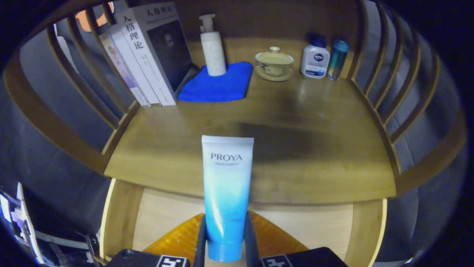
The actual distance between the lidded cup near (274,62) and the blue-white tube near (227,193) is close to 29.2 cm.
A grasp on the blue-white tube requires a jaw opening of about 3.3 cm.
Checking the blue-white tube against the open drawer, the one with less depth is the blue-white tube.
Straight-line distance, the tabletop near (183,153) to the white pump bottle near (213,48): 25.0 cm.
